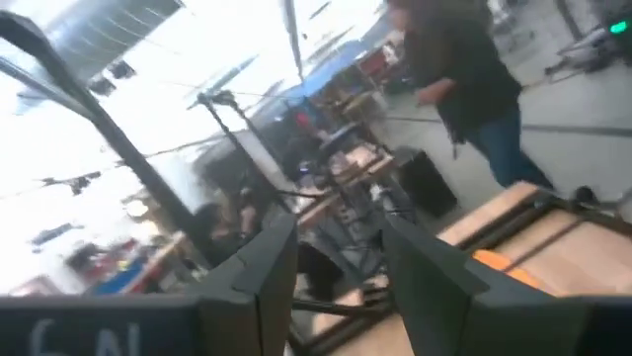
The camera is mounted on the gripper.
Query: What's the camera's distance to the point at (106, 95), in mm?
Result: about 2894 mm
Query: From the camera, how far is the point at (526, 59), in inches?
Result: about 129.8 in
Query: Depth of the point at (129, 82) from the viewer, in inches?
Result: about 118.6 in
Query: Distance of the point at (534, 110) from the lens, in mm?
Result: about 3254 mm
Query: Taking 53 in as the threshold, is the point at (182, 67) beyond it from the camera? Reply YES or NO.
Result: YES
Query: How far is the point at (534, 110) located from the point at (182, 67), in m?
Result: about 3.584 m
